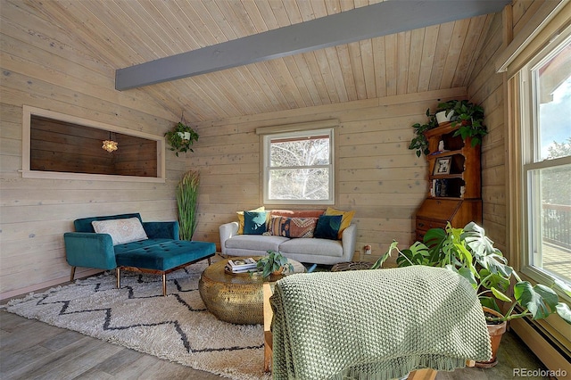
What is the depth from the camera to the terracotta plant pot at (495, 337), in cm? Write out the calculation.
Edge pixels: (494, 310), (487, 368)
Actual size parallel to the image plane ≈ 32.0 cm
Apparent size = √((494 − 487)² + (368 − 310)²) = 58 px
Focal length ≈ 270 px
Depth = focal length × actual size / apparent size = 270 × 32.0 / 58 = 149.0 cm
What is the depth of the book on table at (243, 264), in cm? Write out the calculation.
Edge pixels: (225, 267), (257, 263)
Actual size parallel to the image plane ≈ 26.7 cm
Apparent size = √((257 − 225)² + (267 − 263)²) = 32 px
Depth = focal length × actual size / apparent size = 270 × 26.7 / 32 = 225.3 cm
